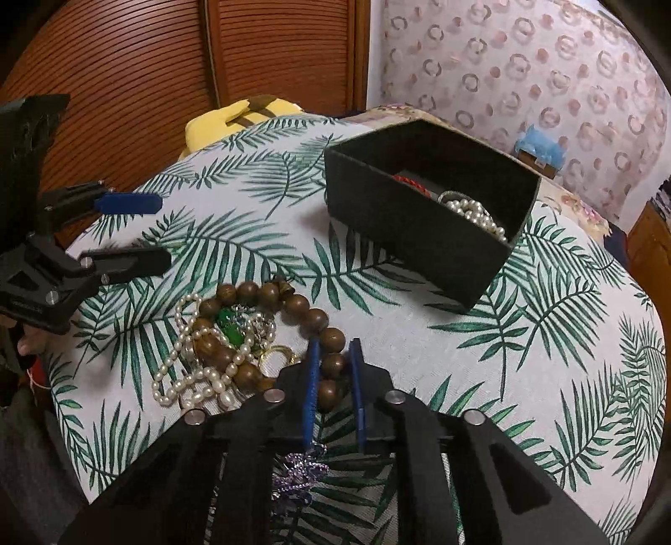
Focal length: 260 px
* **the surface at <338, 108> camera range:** 107.4 centimetres
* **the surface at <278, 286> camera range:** 14.3 centimetres
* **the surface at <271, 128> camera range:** 33.3 centimetres
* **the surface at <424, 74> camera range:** 142.3 centimetres
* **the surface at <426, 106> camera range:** 162.6 centimetres
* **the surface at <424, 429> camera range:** 6.3 centimetres
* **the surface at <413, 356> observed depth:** 12.9 centimetres
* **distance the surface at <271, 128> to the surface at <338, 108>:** 98.0 centimetres
